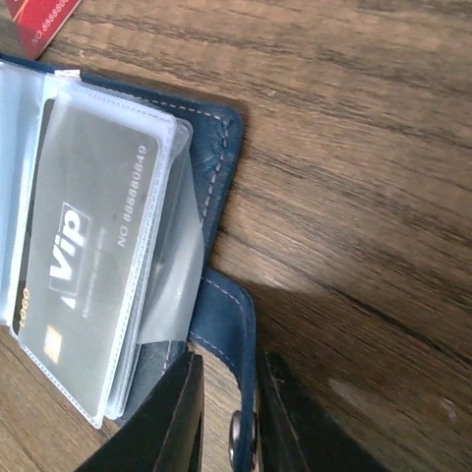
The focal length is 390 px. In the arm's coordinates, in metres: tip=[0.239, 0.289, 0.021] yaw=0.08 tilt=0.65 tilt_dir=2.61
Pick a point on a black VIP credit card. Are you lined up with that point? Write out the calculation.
Black VIP credit card: at (96, 161)
Spot straight below the gripper: (236, 369)
Offset right in the image ≈ -0.039 m
Offset up in the image ≈ 0.053 m
Image right, in the arm's axes = (cos(yaw), sin(yaw)) = (cos(0.08), sin(0.08)) = (0.997, 0.080)
Image up, in the arm's axes = (-sin(yaw), cos(yaw)) = (-0.080, 0.997)
Move = offset right · image right + offset up · image up = -0.039 · (0.997, 0.080) + 0.053 · (-0.080, 0.997) = (-0.043, 0.050) m
Target = tip + move = (0.239, 0.289) + (-0.043, 0.050) = (0.196, 0.339) m
Length of the move = √((-0.043)² + 0.050²) = 0.066 m
Lined up (within 0.02 m)? 0.066 ≥ 0.02, so no
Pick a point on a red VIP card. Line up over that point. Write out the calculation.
Red VIP card: at (39, 19)
Spot straight below the gripper: (236, 369)
Offset right in the image ≈ -0.078 m
Offset up in the image ≈ 0.105 m
Image right, in the arm's axes = (cos(yaw), sin(yaw)) = (cos(0.08), sin(0.08)) = (0.997, 0.080)
Image up, in the arm's axes = (-sin(yaw), cos(yaw)) = (-0.080, 0.997)
Move = offset right · image right + offset up · image up = -0.078 · (0.997, 0.080) + 0.105 · (-0.080, 0.997) = (-0.086, 0.098) m
Target = tip + move = (0.239, 0.289) + (-0.086, 0.098) = (0.153, 0.387) m
Length of the move = √((-0.086)² + 0.098²) = 0.130 m
Lined up before the move (within 0.02 m)? 0.130 ≥ 0.02, so no
